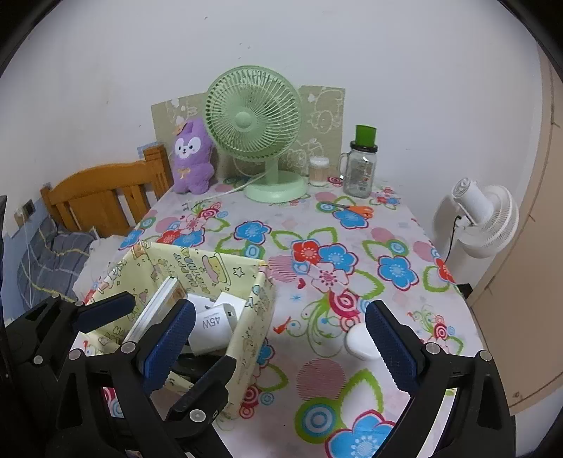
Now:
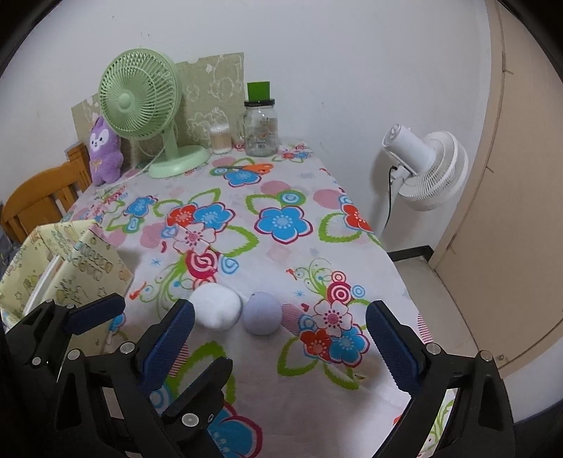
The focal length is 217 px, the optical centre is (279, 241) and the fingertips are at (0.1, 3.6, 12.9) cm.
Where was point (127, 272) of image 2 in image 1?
[273, 307]
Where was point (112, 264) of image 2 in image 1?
[269, 302]
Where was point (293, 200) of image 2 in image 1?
[400, 250]
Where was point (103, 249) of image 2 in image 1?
[268, 290]
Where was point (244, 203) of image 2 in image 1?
[362, 248]
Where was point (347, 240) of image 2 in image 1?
[442, 290]
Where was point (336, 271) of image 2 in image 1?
[438, 315]
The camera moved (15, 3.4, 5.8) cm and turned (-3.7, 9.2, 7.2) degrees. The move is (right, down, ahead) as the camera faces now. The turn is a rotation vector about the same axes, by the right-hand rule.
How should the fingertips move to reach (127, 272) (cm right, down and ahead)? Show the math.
In image 1: (273, 307)
Lens distortion: too large to triangulate
Depth by eye ≈ 22.5 cm
Right of the camera ≈ -19.3 cm
Down from the camera ≈ 4.0 cm
From the fingertips = (right, down, depth) - fingertips = (-19.3, 4.0, 22.5) - (0.1, 3.6, 12.9) = (-19.4, 0.4, 9.6) cm
Is that point where the fingertips would close? no
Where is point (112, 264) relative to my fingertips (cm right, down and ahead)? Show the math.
In image 1: (269, 302)
Lens distortion: too large to triangulate
Depth by eye ≈ 19.5 cm
Right of the camera ≈ -19.3 cm
Down from the camera ≈ 2.7 cm
From the fingertips = (right, down, depth) - fingertips = (-19.3, 2.7, 19.5) - (0.1, 3.6, 12.9) = (-19.4, -0.9, 6.6) cm
Is that point where the fingertips would close? no
